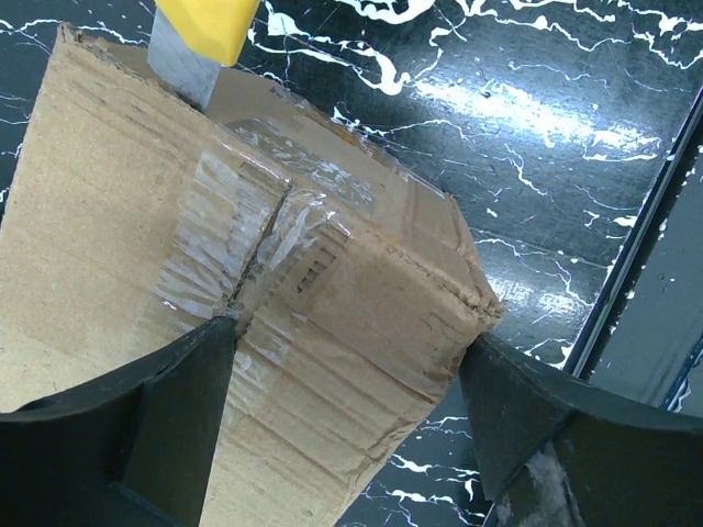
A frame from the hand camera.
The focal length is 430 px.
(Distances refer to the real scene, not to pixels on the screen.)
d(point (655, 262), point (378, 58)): 227 millimetres.
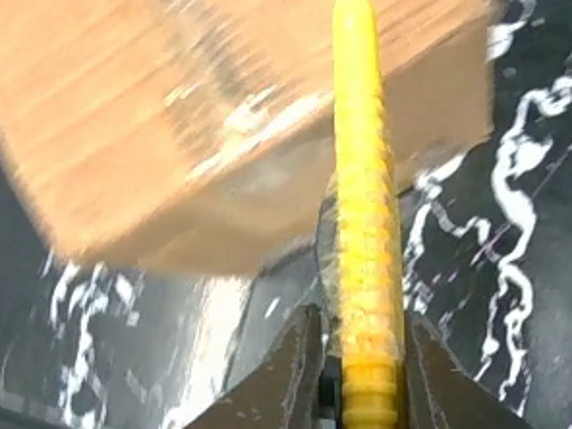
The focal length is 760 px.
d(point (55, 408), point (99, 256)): 223 millimetres.
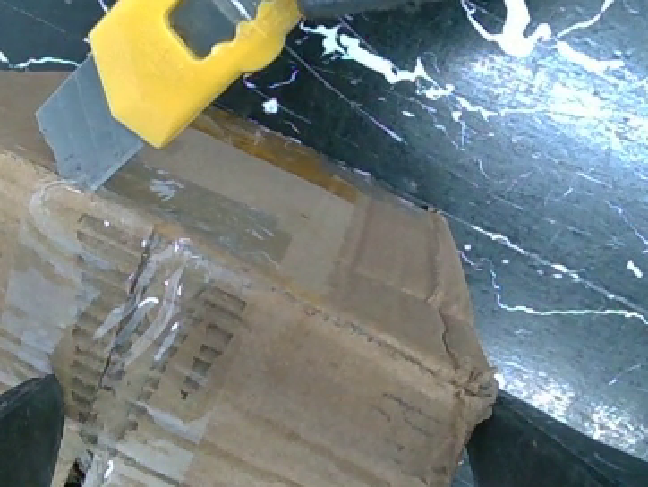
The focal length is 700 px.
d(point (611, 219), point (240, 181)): 178 millimetres.
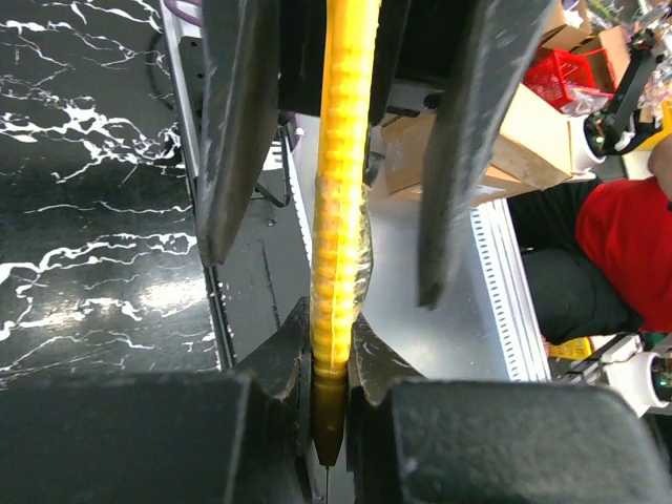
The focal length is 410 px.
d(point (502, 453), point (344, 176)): 60 millimetres.
